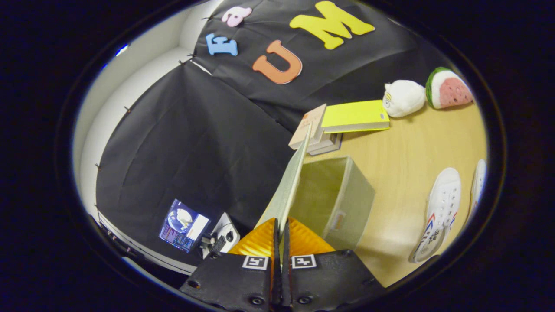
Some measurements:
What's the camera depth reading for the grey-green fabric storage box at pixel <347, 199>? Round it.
The grey-green fabric storage box at pixel <347, 199> lies at roughly 22 centimetres from the camera.
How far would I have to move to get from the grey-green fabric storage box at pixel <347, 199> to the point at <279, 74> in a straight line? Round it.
From the grey-green fabric storage box at pixel <347, 199> to the point at <279, 74> it is 87 centimetres.
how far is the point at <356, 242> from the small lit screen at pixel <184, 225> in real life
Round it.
In the real scene, the small lit screen at pixel <184, 225> and the point at <356, 242> are separated by 108 centimetres, point to point.
